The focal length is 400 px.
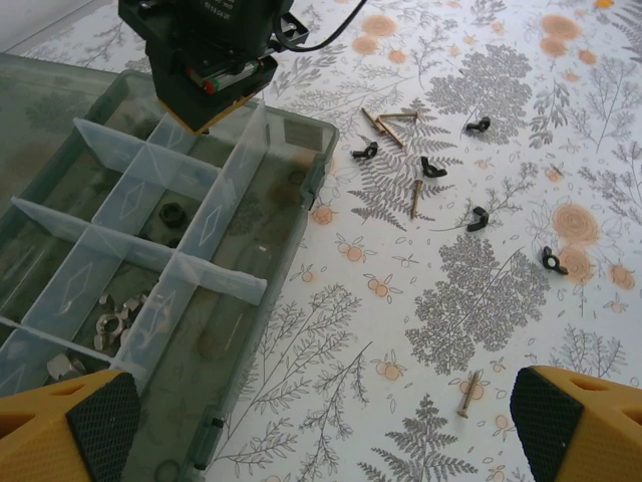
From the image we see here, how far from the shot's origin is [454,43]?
450mm

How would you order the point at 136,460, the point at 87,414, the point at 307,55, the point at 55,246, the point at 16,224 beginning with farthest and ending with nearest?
the point at 307,55 → the point at 55,246 → the point at 16,224 → the point at 136,460 → the point at 87,414

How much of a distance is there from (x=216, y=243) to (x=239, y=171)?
0.060m

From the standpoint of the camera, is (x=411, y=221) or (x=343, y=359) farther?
(x=411, y=221)

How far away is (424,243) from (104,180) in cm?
28.1

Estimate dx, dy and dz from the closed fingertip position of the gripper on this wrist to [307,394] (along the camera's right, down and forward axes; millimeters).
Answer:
(-8, 70, 178)

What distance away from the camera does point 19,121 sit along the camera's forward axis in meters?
0.370

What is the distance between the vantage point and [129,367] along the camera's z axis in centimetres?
23.8

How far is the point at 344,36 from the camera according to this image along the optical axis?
0.448 m

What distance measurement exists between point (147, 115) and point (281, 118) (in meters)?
0.139

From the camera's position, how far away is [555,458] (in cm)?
7.8

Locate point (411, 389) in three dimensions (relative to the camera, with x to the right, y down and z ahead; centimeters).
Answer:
(6.7, 10.3, 27.5)

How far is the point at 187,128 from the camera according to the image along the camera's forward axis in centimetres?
27.7

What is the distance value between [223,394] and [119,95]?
0.268 m

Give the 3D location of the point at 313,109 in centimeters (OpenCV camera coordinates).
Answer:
(-0.3, -13.1, 39.4)

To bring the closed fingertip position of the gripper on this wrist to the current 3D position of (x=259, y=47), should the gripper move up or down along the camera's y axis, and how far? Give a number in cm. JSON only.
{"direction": "up", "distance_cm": 14.9}

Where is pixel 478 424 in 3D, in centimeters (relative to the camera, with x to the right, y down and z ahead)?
(11.0, 12.4, 26.6)

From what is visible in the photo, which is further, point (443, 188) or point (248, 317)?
point (443, 188)

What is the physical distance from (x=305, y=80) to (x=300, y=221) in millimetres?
199

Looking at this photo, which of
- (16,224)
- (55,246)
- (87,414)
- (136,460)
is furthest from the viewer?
(55,246)

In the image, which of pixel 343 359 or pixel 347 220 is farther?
pixel 347 220

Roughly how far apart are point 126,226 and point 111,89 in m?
0.122

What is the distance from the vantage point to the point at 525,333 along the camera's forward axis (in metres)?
0.296

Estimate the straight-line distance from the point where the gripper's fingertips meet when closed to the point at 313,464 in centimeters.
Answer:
19.2

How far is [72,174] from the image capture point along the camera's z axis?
1.070 feet

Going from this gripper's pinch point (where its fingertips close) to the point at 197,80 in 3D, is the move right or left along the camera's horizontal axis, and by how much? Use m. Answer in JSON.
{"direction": "left", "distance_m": 0.070}

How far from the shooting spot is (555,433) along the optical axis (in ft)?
0.255
